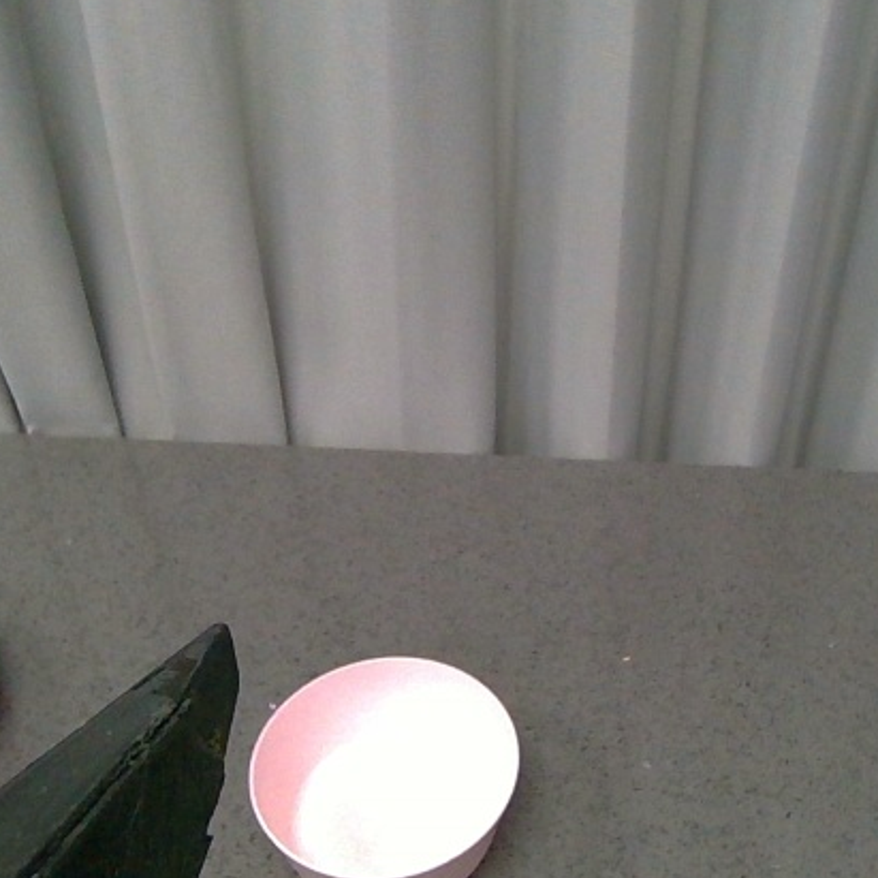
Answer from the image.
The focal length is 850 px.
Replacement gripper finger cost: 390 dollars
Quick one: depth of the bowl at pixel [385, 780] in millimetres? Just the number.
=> 432
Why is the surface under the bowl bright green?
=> The surface isn't bright green; it's a speckled grey.
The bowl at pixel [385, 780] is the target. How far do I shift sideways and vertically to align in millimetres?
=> 66 to the left; 291 down
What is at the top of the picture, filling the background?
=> It's a pale grey curtain hanging in folds.
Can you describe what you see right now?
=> I see a pink bowl on a speckled grey surface, with a pale grey curtain behind it and one of my dark gripper fingers at the lower left.
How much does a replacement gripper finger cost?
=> 390 dollars
